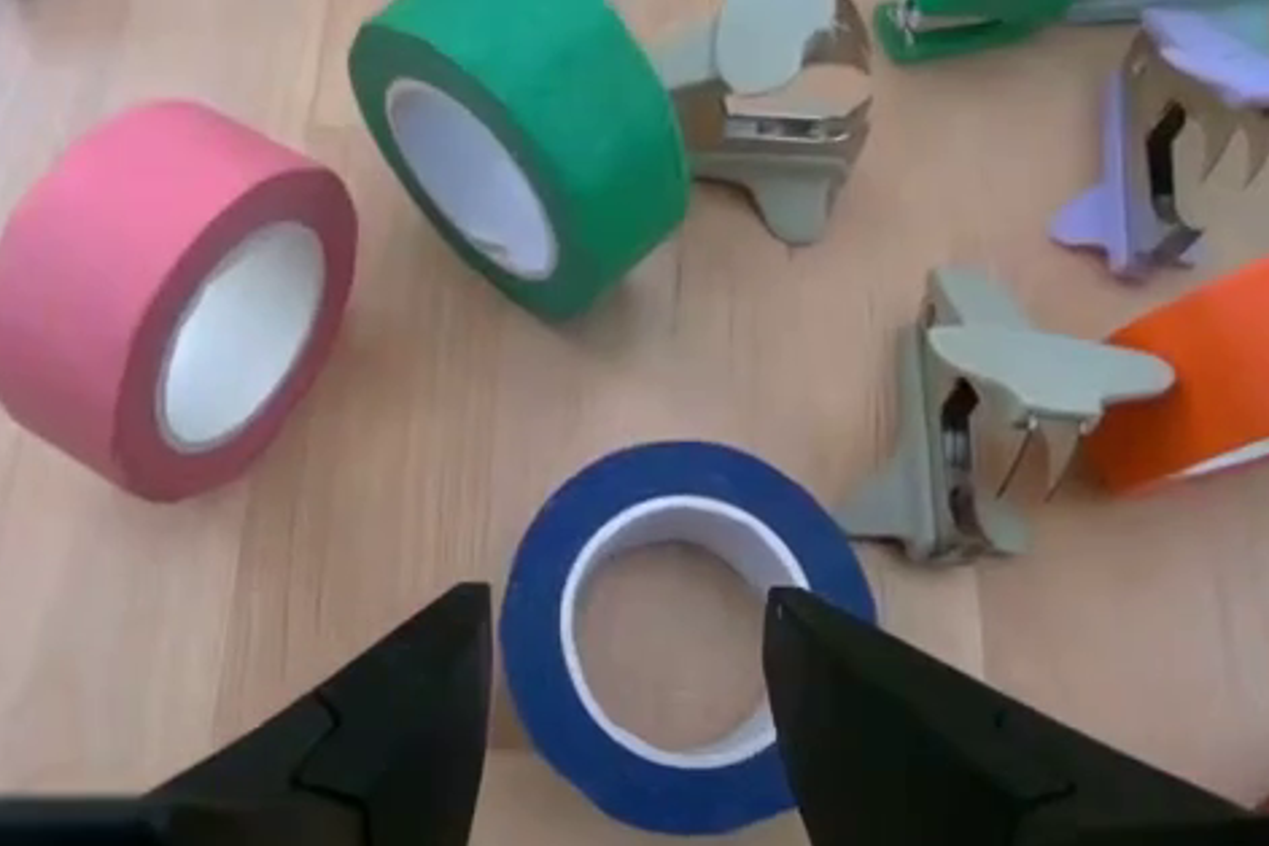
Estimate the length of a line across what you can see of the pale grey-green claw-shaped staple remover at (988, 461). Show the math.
True size ≈ 4.6 cm
Opposite edges: (940, 565), (1048, 333)
Apparent size = sqrt((1048 - 940)^2 + (565 - 333)^2) = 256 px
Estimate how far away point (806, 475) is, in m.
0.17
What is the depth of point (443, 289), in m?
0.18
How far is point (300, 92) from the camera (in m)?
0.20
